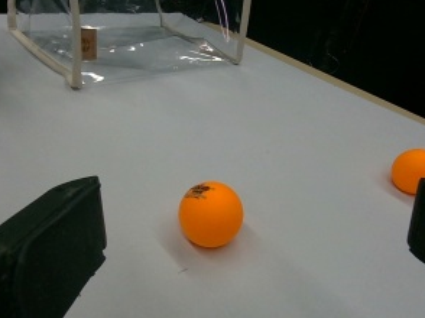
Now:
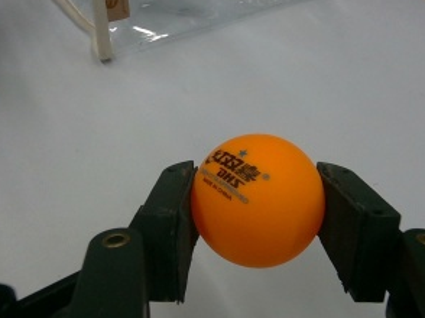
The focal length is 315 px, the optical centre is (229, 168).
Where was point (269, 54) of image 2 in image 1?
[195, 90]
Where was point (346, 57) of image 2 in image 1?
[248, 93]
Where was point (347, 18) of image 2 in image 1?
[249, 76]
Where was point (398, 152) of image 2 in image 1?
[283, 138]
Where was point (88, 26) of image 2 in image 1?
[63, 69]
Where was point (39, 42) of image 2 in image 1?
[24, 77]
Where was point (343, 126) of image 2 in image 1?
[246, 125]
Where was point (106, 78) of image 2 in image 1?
[76, 97]
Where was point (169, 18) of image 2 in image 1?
[123, 70]
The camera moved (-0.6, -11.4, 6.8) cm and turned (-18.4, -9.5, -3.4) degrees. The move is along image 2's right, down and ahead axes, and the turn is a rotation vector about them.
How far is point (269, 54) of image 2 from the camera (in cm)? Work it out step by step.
Same point in image 1: (195, 90)
Lens distortion: small
Without the rotation = (195, 90) rotated by (18.4, 9.5, 3.4) degrees = (255, -31)
Shift in y = -31 - 54 = -85 px
Pixels from centre = -31 - 168 = -199 px
Depth = (focal length · move down - pixels from centre · move ahead) / shift = (315 · (-11.4) - (-199) · 6.8) / (-85) = (-3591 - (-1353.2)) / (-85) = -2237.8 / (-85) = 26.3 cm
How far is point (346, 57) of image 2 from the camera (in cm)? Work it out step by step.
Same point in image 1: (248, 93)
Lens distortion: small
Without the rotation = (248, 93) rotated by (18.4, 9.5, 3.4) degrees = (317, -28)
Shift in y = -28 - 57 = -85 px
Pixels from centre = -28 - 168 = -196 px
Depth = (focal length · move down - pixels from centre · move ahead) / shift = (315 · (-11.4) - (-196) · 6.8) / (-85) = (-3591 - (-1332.8)) / (-85) = -2258.2 / (-85) = 26.6 cm
